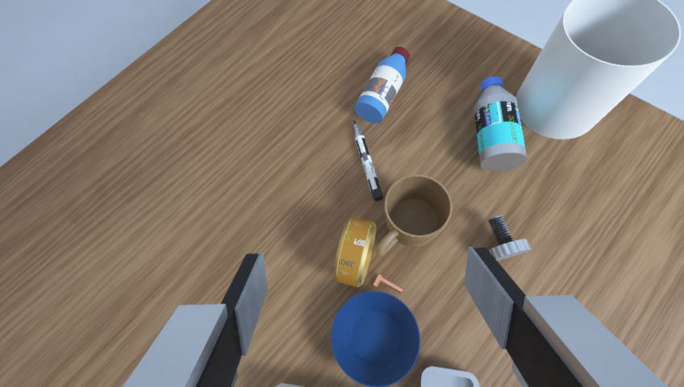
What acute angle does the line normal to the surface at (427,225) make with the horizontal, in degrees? 90
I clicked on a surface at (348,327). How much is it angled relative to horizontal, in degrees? 56
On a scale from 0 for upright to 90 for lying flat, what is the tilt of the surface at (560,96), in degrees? 0
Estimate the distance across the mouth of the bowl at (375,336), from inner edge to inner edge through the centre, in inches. 4
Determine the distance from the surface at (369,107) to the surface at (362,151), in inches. 3
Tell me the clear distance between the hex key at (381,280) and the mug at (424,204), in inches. 1
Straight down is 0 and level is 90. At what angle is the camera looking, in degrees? 22
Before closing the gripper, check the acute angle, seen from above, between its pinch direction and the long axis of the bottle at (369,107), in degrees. 61
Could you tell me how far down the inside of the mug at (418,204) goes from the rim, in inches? 3
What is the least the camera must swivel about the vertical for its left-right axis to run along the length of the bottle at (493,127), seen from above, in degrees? 88
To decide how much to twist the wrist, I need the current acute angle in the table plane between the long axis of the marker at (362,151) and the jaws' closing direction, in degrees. 77
